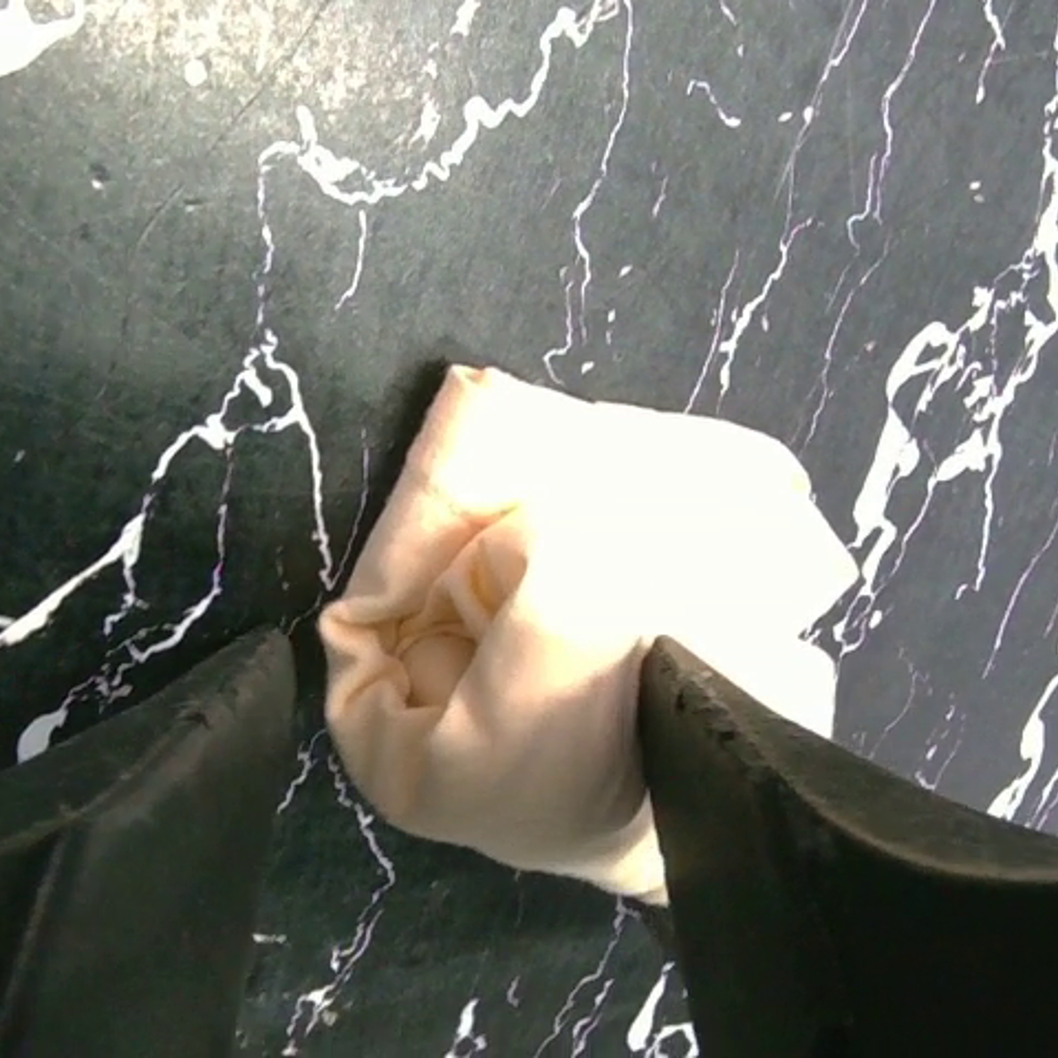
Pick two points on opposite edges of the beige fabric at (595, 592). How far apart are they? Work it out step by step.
Actual size ≈ 7.4 cm
Edge pixels: (525, 866), (643, 410)
Size in pixels = √((643 − 525)² + (866 − 410)²) = 471 px
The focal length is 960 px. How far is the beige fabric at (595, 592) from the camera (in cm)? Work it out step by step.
Distance = focal length × actual size ÷ size in pixels = 960 × 7.4 ÷ 471 = 15.1 cm
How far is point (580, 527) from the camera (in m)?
0.138
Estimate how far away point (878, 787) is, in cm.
8.8
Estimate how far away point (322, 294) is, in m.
0.132
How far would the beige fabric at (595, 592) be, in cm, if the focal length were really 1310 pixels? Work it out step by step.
Distance = focal length × actual size ÷ size in pixels = 1310 × 7.4 ÷ 471 = 20.6 cm
